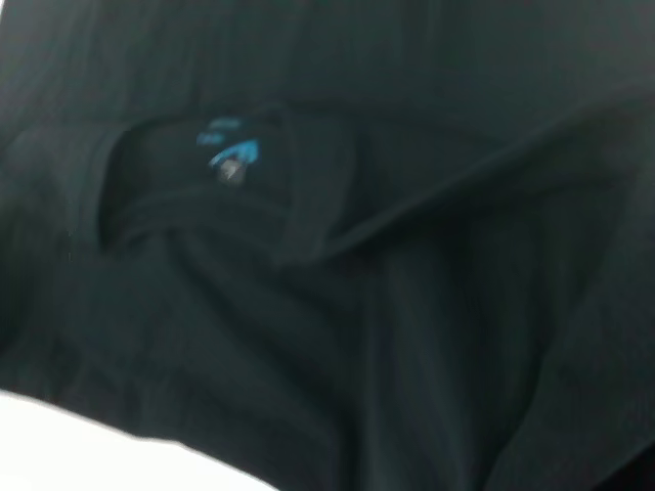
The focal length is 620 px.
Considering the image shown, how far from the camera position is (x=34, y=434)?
0.373 metres

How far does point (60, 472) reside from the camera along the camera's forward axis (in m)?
0.353

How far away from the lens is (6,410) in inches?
15.38

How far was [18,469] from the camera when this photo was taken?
373 millimetres

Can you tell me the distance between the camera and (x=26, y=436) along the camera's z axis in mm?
376

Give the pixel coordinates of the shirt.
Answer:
(409,308)

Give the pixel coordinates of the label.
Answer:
[227,153]

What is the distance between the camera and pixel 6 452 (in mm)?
382

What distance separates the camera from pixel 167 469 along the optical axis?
0.312m

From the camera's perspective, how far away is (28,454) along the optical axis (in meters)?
0.372
